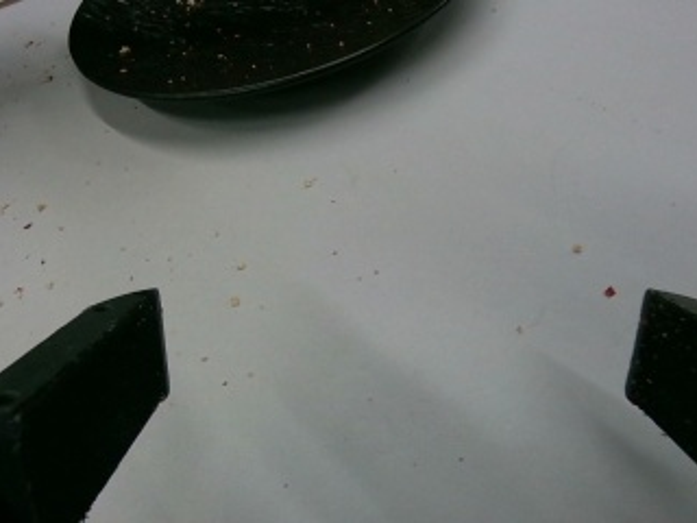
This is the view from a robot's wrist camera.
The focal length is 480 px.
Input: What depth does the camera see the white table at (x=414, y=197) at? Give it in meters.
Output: 0.159
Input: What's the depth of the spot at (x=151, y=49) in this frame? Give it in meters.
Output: 0.227
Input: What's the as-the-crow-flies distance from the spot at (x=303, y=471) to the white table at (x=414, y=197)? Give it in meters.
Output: 0.091
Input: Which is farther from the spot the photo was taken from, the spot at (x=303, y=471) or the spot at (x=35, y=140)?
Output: spot at (x=35, y=140)
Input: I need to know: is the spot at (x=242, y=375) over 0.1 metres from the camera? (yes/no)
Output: yes
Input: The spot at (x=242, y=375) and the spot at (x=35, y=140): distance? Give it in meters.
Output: 0.176
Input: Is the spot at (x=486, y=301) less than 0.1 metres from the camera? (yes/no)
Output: no
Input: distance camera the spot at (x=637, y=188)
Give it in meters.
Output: 0.143
